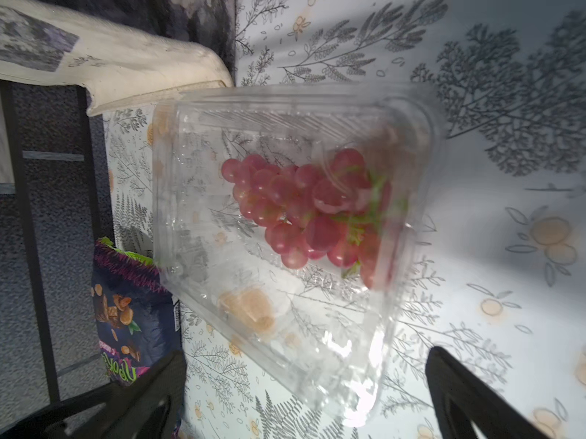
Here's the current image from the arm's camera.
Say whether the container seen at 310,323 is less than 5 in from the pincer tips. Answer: Yep
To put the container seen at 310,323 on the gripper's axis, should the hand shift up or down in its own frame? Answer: Down
